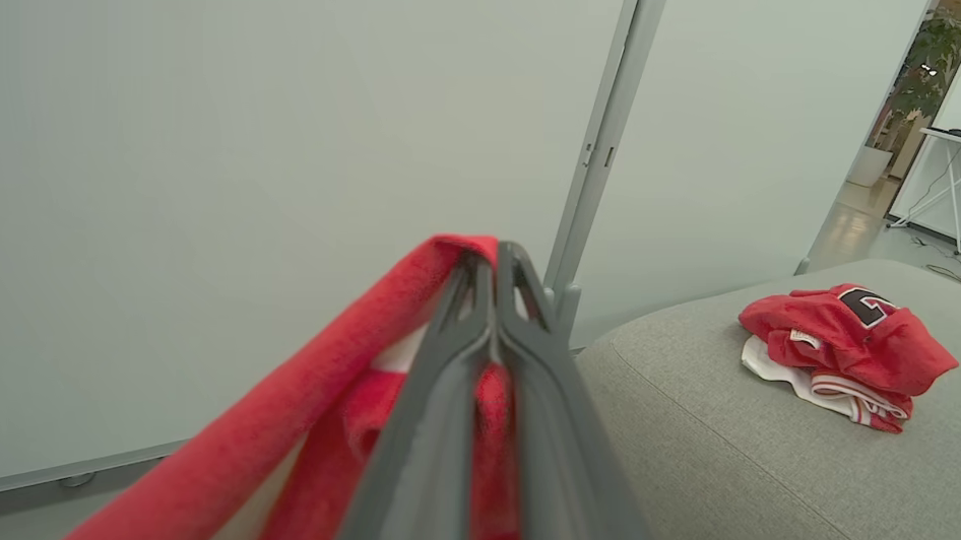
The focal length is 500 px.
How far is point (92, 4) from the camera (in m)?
0.385
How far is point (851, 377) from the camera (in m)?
0.476
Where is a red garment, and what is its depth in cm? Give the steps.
Pixel: (872, 346)
Edge pixels: (833, 375), (869, 291)
Size in the image = sqrt((869 - 833)^2 + (375 - 291)^2) = 91 px
Physical size: about 9.1 cm
Distance = focal length * physical size / size in the image = 500 * 9.1 / 91 = 50.0 cm
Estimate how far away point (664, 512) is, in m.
0.464
